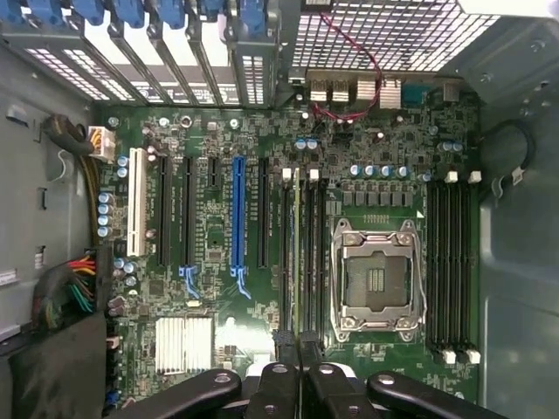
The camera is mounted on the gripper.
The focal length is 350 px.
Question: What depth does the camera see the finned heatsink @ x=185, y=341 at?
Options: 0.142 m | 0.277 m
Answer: 0.277 m

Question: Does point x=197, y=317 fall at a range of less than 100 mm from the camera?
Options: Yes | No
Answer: No

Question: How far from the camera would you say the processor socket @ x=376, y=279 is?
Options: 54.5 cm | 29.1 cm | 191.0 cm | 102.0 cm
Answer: 29.1 cm

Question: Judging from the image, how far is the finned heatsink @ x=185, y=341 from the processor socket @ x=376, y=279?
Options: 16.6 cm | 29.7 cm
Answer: 16.6 cm

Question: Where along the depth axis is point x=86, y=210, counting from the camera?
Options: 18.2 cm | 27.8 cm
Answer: 27.8 cm

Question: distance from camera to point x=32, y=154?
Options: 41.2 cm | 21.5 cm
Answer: 21.5 cm

